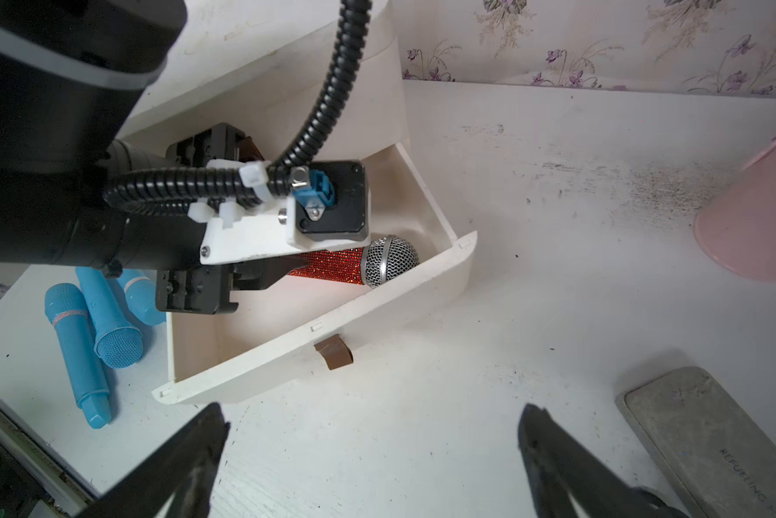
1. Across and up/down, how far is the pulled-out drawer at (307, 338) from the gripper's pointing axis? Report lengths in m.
The gripper should go 0.046 meters left and 0.064 meters down.
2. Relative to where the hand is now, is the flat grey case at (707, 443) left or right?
The answer is right.
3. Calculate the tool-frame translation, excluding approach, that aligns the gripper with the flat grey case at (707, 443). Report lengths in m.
The alignment correction needed for the flat grey case at (707, 443) in the gripper's own frame is 0.262 meters right and 0.136 meters down.
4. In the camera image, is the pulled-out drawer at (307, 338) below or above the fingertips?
The pulled-out drawer at (307, 338) appears above the fingertips in the camera image.
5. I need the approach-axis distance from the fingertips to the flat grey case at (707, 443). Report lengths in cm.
That'd be 8.1 centimeters.
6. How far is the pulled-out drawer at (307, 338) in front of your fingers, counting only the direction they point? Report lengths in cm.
Close to 10.8 centimeters.
